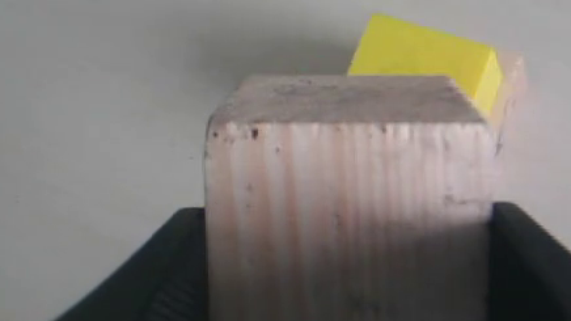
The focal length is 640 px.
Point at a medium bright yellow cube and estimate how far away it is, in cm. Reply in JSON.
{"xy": [394, 47], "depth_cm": 29.7}
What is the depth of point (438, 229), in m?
0.106
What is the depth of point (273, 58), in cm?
47.7
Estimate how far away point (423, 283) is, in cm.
10.7
